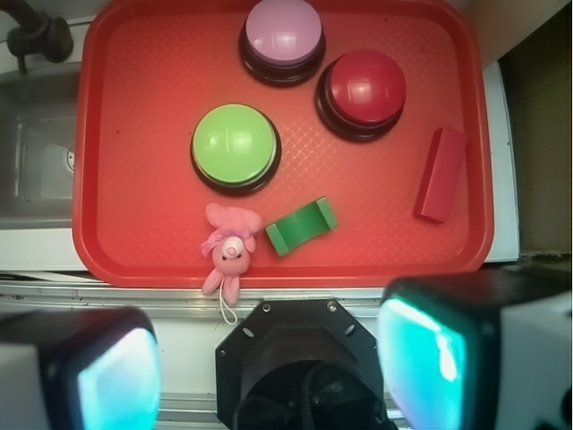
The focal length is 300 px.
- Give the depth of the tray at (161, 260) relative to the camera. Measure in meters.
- 0.28 m.
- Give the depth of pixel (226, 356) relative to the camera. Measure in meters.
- 0.26 m.
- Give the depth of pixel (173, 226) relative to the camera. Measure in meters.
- 0.28 m.
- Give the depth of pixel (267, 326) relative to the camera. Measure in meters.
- 0.27 m.
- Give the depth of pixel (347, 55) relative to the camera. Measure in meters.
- 0.26 m.
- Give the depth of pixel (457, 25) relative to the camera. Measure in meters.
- 0.29 m.
